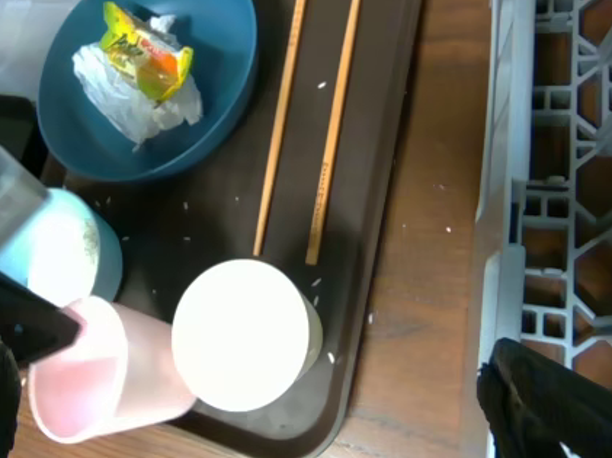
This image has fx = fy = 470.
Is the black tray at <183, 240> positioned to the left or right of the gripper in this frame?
left
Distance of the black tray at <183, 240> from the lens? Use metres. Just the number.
0.366
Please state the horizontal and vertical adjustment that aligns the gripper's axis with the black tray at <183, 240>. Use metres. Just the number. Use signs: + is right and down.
[-0.047, 0.101]
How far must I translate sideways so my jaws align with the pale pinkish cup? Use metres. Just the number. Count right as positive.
-0.094
